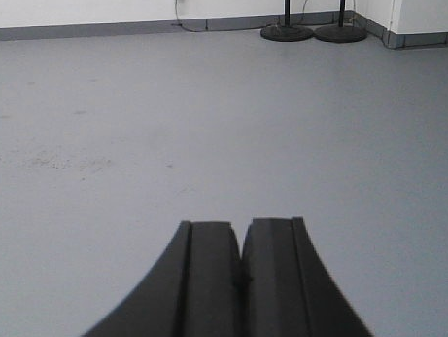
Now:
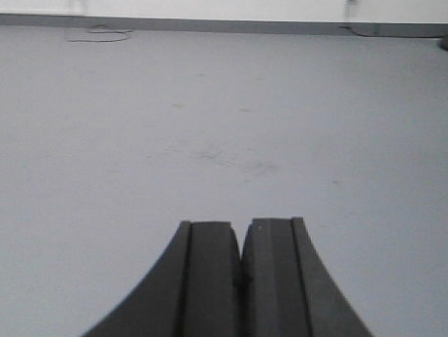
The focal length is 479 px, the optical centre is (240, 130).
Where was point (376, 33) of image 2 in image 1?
[206, 28]
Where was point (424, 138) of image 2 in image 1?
[248, 117]
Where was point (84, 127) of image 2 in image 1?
out of view
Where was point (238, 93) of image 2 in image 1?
[72, 97]
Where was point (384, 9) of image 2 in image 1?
[210, 5]
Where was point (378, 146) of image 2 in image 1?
[209, 129]
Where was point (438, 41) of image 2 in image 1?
[260, 31]
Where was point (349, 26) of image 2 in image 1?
[180, 23]
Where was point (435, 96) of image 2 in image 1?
[258, 80]
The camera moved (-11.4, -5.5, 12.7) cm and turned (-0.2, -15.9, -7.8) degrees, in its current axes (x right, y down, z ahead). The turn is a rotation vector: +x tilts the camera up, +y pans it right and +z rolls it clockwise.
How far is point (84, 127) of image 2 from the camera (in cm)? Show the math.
Same point in image 1: out of view, so can't triangulate
Estimated depth ≈ 220.4 cm
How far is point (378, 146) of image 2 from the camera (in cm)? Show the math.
Same point in image 1: (209, 129)
Lens distortion: small
With the camera's turn undone = (209, 129) rotated by (0.2, 15.9, 7.8) degrees = (344, 132)
Shift in x = 344 - 378 = -34 px
Pixels from centre = 344 - 240 = 104 px
Depth = (focal length * move right - pixels from centre * move ahead) / shift = (479 * (-11.4) - 104 * 12.7) / (-34) = (-5460.6 - 1320.8) / (-34) = -6781.4 / (-34) = 199.5 cm
